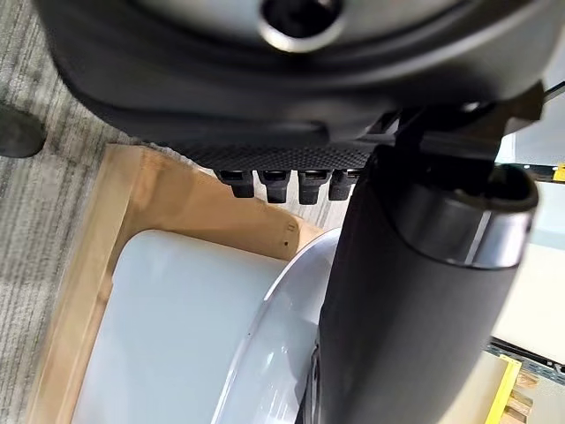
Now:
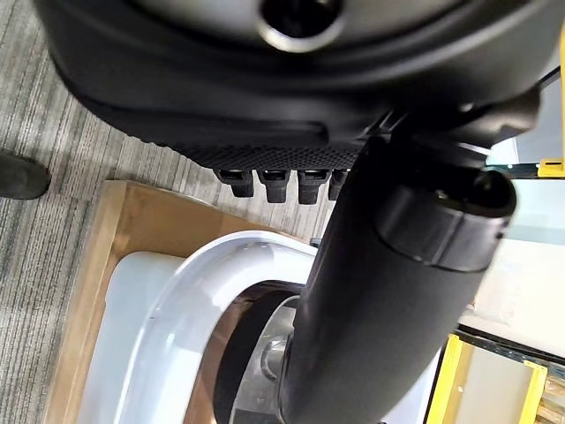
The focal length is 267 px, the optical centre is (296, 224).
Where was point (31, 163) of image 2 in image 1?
[24, 116]
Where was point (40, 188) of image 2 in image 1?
[33, 146]
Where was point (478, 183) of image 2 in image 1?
on the gripper
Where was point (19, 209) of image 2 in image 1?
[9, 169]
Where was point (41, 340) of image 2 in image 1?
[29, 317]
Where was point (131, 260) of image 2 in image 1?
[145, 238]
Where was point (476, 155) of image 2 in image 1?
on the gripper
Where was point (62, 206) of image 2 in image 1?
[58, 169]
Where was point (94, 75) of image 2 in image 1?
on the gripper
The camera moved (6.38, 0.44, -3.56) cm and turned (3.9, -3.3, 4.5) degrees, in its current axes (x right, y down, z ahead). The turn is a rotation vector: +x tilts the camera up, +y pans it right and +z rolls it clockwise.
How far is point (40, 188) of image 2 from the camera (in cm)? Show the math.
Same point in image 1: (33, 146)
Lens distortion: small
With the camera's turn undone = (33, 146) rotated by (-3.9, 3.3, -4.5) degrees = (61, 188)
Shift in x = 61 − 40 = 21 px
Pixels from centre = 61 − 296 = -235 px
Depth = (focal length × move right − pixels from centre × move ahead) / shift = (267 × 6.38 − (-235) × (-3.56)) / 21 = (1703.46 − 836.6) / 21 = 866.86 / 21 = 41.3 cm
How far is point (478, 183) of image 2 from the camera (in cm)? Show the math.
Same point in image 1: it moves with the camera, so can't triangulate
Depth ≈ 6.2 cm
